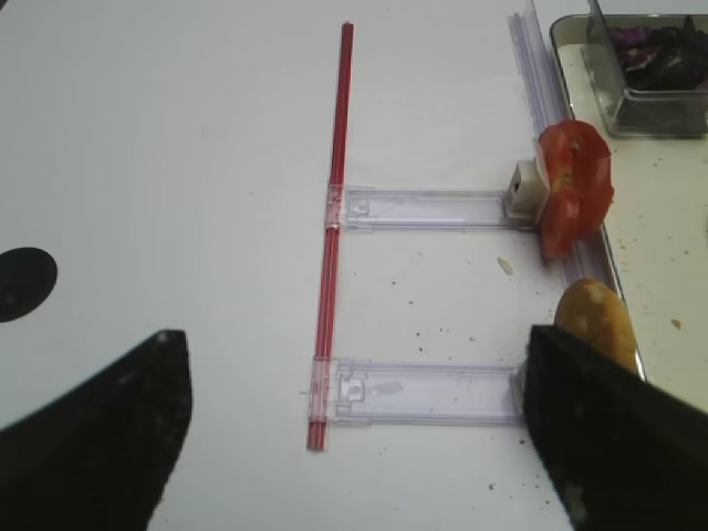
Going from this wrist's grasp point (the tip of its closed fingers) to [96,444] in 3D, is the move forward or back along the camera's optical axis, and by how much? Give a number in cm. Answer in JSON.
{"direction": "back", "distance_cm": 4.0}

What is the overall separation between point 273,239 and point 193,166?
0.333ft

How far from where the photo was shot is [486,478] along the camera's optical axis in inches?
11.92

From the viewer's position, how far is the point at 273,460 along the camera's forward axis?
0.312 metres

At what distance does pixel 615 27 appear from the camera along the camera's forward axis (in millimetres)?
463

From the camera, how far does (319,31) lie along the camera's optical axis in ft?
1.737

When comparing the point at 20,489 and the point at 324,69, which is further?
the point at 324,69

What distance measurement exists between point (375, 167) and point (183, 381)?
33.1 cm

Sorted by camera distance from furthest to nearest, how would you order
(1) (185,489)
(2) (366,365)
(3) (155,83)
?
(3) (155,83) > (2) (366,365) > (1) (185,489)

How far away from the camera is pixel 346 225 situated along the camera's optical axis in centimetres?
40.1

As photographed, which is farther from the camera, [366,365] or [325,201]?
[325,201]

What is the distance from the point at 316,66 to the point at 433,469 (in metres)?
0.357

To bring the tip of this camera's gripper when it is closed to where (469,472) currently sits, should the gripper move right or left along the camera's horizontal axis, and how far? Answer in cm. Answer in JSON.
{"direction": "right", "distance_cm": 6.3}

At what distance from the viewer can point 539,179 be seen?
0.359m

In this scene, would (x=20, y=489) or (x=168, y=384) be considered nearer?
(x=20, y=489)

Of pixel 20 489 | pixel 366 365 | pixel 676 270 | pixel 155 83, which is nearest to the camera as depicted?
pixel 20 489

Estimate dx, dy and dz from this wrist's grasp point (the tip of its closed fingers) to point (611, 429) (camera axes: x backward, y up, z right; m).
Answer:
(0.035, -0.002, 0.039)

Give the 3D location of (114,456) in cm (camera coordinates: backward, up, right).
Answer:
(-8.7, -3.4, -3.8)

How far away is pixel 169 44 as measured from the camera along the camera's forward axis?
20.71 inches

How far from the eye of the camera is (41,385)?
0.342 metres

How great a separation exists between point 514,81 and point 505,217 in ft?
0.490

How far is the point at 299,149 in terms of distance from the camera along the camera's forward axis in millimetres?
444

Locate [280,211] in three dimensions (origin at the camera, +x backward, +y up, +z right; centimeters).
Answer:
(-41.0, 2.1, -5.7)

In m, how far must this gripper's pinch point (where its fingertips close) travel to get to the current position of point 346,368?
0.225

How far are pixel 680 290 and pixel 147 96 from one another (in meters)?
0.449

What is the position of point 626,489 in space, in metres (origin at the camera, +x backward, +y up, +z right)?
(-0.081, -0.037, 0.040)

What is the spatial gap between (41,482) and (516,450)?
0.953 feet
